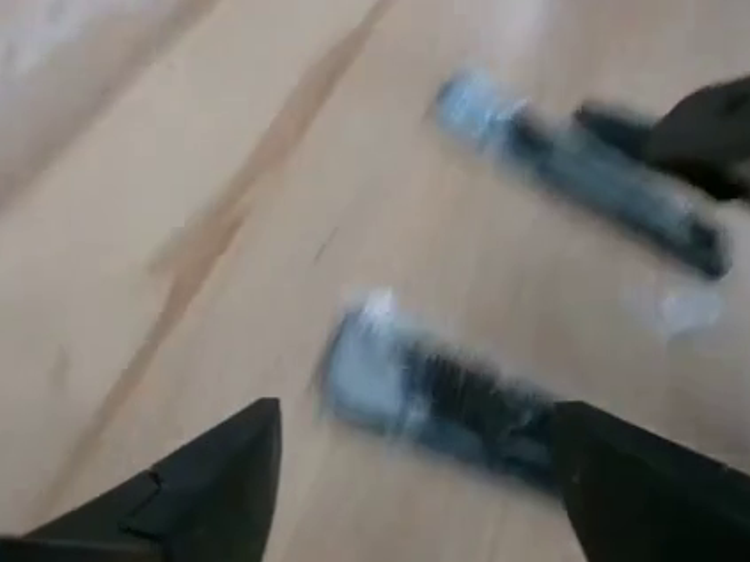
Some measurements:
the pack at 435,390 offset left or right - 1.1 centimeters to the right
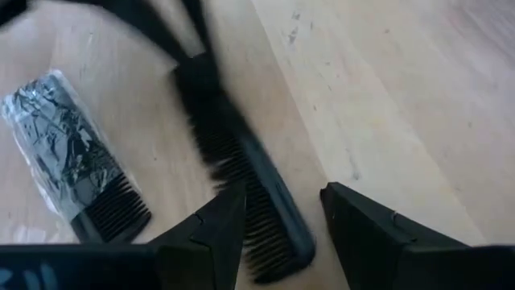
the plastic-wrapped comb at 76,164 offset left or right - 8.8 centimeters to the left
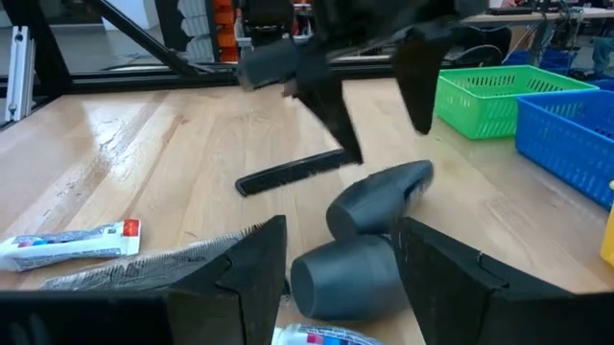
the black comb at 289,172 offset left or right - 2.8 centimeters to the left
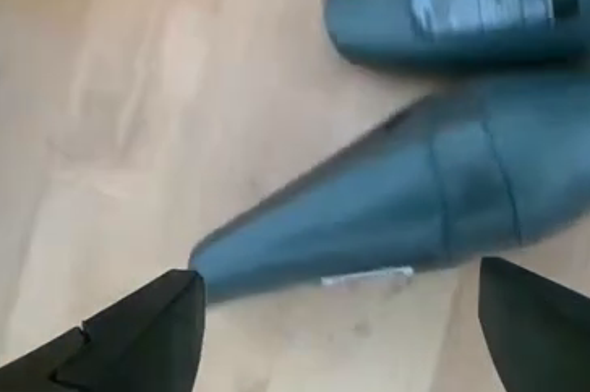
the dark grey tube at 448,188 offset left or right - 2.6 centimeters to the right
